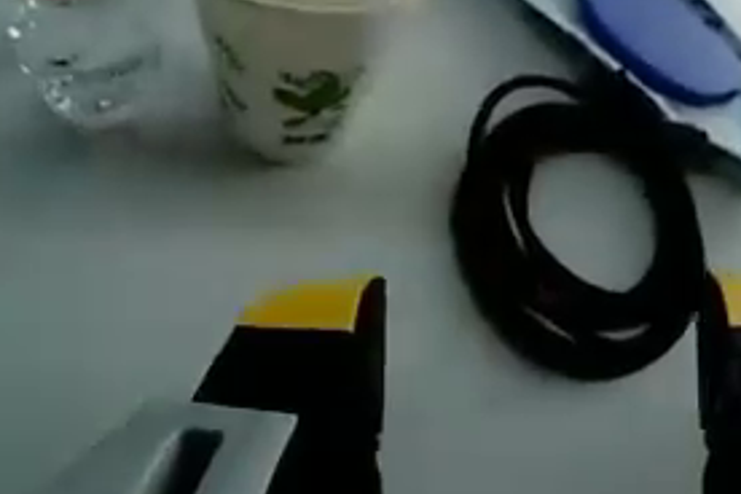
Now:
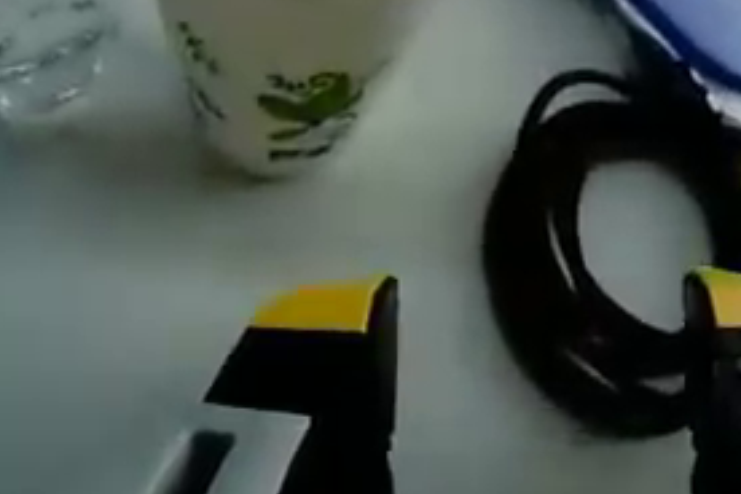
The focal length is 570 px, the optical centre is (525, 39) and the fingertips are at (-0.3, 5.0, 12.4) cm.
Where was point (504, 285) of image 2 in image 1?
[470, 252]
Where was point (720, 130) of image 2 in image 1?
[662, 127]
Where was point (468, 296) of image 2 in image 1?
[440, 260]
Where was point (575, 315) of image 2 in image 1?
[527, 275]
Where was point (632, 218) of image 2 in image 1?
[582, 200]
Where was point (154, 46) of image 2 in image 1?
[196, 54]
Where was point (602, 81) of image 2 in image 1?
[555, 86]
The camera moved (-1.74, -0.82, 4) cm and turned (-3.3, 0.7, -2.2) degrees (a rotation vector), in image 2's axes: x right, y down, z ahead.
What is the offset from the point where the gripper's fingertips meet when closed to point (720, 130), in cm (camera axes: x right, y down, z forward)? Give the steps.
Match in image 1: (662, 127)
Lens distortion: too large to triangulate
Depth by eye ≈ 20.7 cm
Right of the camera ≈ 7.5 cm
Down from the camera ≈ 3.5 cm
From the fingertips = (right, down, depth) − fingertips = (7.5, 3.5, 20.7) − (-0.3, 5.0, 12.4) = (7.8, -1.5, 8.3) cm
If I closed now, would that point be between the fingertips? no
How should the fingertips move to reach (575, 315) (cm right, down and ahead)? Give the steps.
Match in image 1: (527, 275)
Lens distortion: too large to triangulate
Depth by eye ≈ 14.0 cm
Right of the camera ≈ 1.4 cm
Down from the camera ≈ 7.4 cm
From the fingertips = (right, down, depth) − fingertips = (1.4, 7.4, 14.0) − (-0.3, 5.0, 12.4) = (1.7, 2.4, 1.6) cm
If I closed now, would that point be between the fingertips? no
